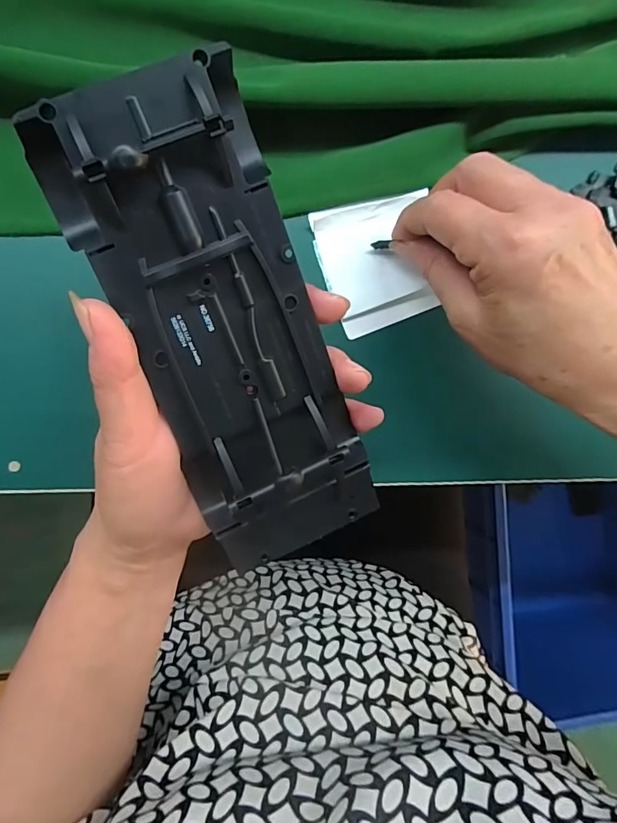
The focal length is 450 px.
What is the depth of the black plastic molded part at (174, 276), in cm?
17.5
